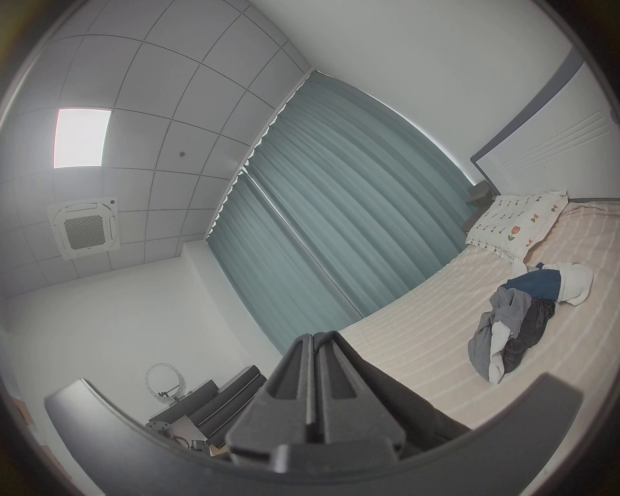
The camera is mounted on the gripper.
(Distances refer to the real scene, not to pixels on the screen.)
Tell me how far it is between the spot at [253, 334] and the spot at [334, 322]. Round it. 1.4 m.
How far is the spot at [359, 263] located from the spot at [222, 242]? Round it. 2.3 m.
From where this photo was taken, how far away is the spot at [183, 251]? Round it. 2.6 m.
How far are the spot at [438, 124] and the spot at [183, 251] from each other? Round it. 3.8 m.
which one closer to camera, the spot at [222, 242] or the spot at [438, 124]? The spot at [438, 124].
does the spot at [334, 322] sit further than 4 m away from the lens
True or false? False.
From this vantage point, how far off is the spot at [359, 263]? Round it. 1.7 m.
